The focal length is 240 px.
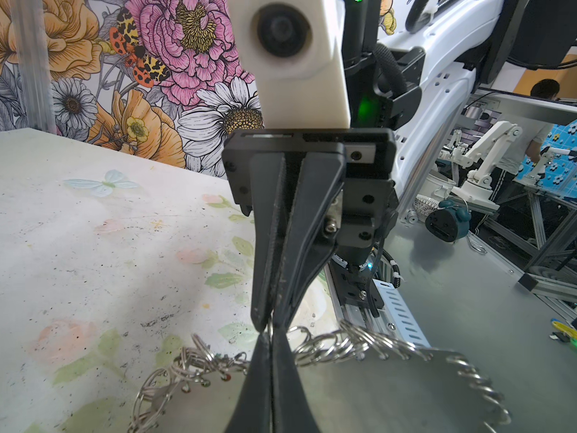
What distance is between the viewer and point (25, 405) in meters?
0.167

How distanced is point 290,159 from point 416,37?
26.9 centimetres

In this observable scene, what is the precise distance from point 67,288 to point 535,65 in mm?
1002

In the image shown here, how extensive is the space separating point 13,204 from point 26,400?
0.949ft

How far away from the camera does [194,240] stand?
14.86 inches

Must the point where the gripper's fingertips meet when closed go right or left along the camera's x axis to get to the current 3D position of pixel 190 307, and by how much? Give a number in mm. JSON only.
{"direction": "left", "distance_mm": 107}

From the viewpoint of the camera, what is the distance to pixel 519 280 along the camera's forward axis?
0.607m

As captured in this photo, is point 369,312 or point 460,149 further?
point 460,149

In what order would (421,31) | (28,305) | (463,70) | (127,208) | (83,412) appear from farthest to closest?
(127,208) > (463,70) > (421,31) > (28,305) > (83,412)

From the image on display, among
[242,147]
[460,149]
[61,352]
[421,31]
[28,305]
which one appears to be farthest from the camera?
[460,149]

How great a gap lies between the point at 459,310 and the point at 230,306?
393mm

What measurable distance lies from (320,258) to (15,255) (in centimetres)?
35.0

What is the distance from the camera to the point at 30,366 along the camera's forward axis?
0.185 meters

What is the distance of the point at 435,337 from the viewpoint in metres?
0.365

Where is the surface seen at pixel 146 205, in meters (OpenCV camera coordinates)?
(-0.256, -0.019, 0.418)

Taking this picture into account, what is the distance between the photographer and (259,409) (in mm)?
62

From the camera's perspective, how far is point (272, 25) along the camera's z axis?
0.081m

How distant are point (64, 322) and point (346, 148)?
290 mm

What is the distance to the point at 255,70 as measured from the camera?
0.303ft

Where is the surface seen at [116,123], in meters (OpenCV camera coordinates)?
(-0.466, -0.235, 0.618)

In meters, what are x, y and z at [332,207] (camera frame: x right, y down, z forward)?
(0.025, -0.005, 0.142)

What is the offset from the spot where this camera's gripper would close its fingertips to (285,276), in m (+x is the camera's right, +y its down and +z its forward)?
(0.006, -0.024, 0.007)

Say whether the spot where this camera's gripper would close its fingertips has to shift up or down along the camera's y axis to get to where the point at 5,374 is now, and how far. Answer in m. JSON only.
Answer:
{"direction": "down", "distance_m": 0.066}

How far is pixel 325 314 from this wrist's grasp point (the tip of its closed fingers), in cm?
25.5

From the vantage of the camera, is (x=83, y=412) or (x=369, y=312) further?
(x=369, y=312)

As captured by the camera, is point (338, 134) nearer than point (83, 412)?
Yes

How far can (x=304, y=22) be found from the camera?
0.256 ft
